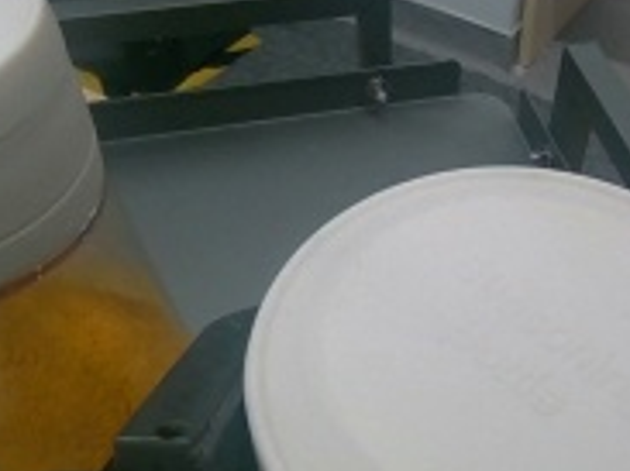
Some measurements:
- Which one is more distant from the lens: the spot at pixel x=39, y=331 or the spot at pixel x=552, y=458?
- the spot at pixel x=39, y=331
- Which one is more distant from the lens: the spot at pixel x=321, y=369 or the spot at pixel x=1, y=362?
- the spot at pixel x=1, y=362
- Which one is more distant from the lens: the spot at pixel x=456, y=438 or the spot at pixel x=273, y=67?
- the spot at pixel x=273, y=67
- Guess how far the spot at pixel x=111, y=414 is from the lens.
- Around 141 mm.
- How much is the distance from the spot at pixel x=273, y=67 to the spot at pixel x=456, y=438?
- Around 1638 mm.
